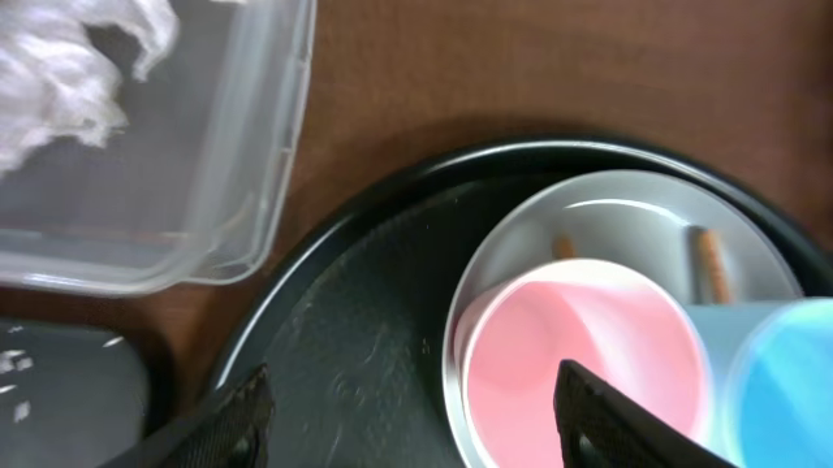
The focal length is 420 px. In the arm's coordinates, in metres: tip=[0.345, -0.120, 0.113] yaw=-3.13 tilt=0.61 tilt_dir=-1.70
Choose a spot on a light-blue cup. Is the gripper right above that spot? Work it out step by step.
Light-blue cup: pixel (768, 338)
Where the gripper would land: (392, 336)
Offset right in the image ≈ 0.125 m
Offset up in the image ≈ 0.007 m
Image right, in the arm's axes = (cos(yaw), sin(yaw)) = (cos(-3.13), sin(-3.13)) = (-1.000, -0.012)
Image up, in the arm's axes = (-sin(yaw), cos(yaw)) = (0.012, -1.000)
Move = offset right * image right + offset up * image up = 0.125 * (-1.000, -0.012) + 0.007 * (0.012, -1.000) = (-0.125, -0.009) m
New position = tip + move = (0.345, -0.120) + (-0.125, -0.009) = (0.220, -0.129) m
Length of the move = sqrt((-0.125)^2 + (-0.009)^2) = 0.125 m
Lined up (within 0.02 m)? 0.125 >= 0.02, so no
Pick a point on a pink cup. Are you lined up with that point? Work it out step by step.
Pink cup: pixel (508, 343)
Where the gripper would land: (392, 336)
Offset right in the image ≈ 0.057 m
Offset up in the image ≈ -0.003 m
Image right, in the arm's axes = (cos(yaw), sin(yaw)) = (cos(-3.13), sin(-3.13)) = (-1.000, -0.012)
Image up, in the arm's axes = (-sin(yaw), cos(yaw)) = (0.012, -1.000)
Move = offset right * image right + offset up * image up = 0.057 * (-1.000, -0.012) + (-0.003) * (0.012, -1.000) = (-0.057, 0.002) m
New position = tip + move = (0.345, -0.120) + (-0.057, 0.002) = (0.288, -0.118) m
Length of the move = sqrt((-0.057)^2 + 0.002^2) = 0.057 m
Lined up (within 0.02 m)? 0.057 >= 0.02, so no
